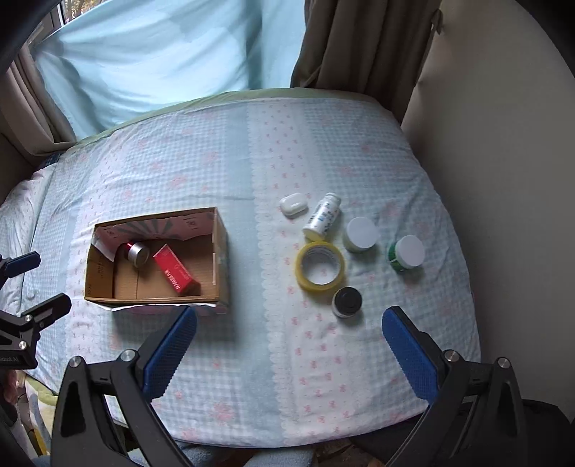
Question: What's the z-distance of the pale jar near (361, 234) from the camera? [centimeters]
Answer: About 41.3cm.

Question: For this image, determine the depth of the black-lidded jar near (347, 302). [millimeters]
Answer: Approximately 365mm.

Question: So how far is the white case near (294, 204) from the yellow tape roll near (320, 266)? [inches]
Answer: I'd say 5.5in.

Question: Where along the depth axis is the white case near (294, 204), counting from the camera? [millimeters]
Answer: It's roughly 458mm from the lens.

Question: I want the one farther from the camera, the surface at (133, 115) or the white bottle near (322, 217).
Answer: The surface at (133, 115) is deeper.

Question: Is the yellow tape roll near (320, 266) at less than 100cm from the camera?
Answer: Yep.

